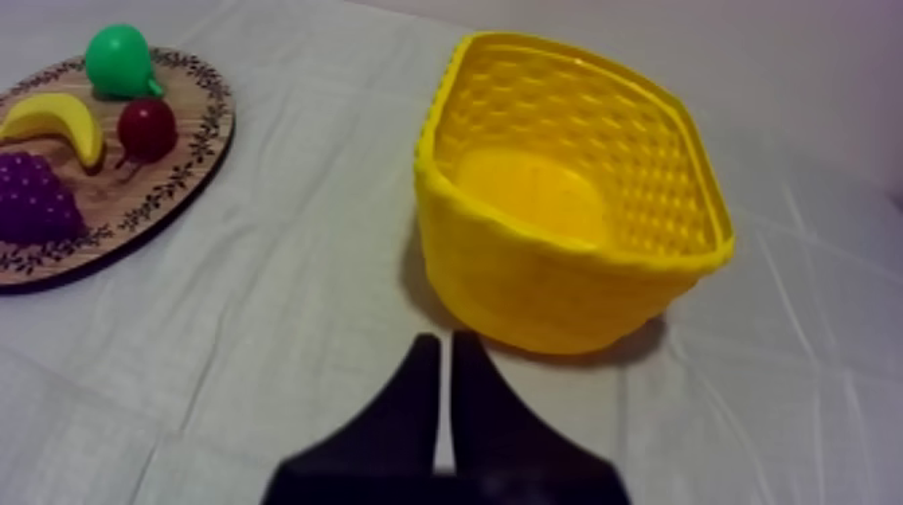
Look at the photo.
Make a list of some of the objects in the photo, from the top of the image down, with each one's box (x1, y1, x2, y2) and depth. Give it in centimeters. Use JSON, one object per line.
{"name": "green toy pear", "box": [86, 24, 164, 98], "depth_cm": 35.5}
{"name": "yellow basket", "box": [415, 32, 734, 353], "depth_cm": 41.3}
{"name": "round wooden tray", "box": [0, 48, 234, 294], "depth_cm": 30.1}
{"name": "yellow toy banana", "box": [0, 93, 103, 167], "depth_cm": 31.5}
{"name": "red toy cherry", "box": [117, 98, 177, 164], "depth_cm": 32.1}
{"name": "purple toy grapes", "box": [0, 153, 85, 246], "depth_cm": 25.2}

